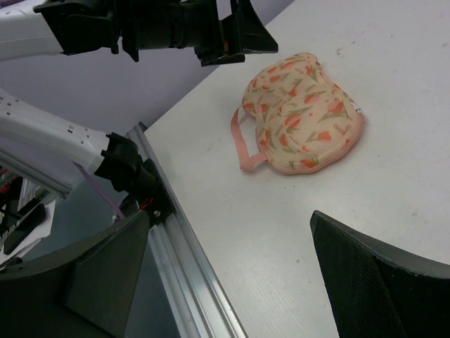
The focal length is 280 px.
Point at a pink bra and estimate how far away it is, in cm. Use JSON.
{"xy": [310, 122], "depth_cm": 44.2}
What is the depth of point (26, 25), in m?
0.32
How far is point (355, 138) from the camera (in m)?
0.40
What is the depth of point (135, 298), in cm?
49.5
